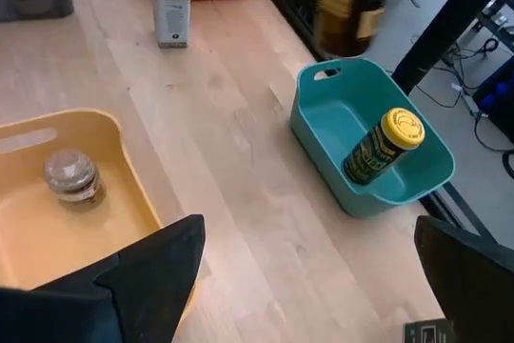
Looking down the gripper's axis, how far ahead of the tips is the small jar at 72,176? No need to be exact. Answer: 144 mm
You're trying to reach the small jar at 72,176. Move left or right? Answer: left
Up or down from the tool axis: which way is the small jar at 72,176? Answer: down
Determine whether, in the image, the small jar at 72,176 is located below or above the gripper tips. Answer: above
